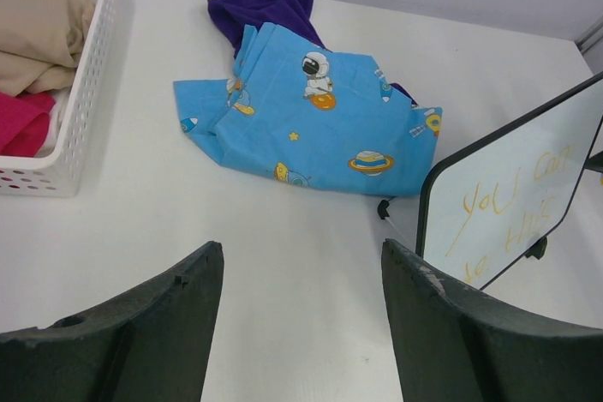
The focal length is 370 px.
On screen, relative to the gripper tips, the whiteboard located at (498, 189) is higher.
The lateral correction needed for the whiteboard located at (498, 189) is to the right.
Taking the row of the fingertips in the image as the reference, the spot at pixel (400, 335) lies below it.
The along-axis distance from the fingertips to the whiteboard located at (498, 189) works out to 13.6 cm.
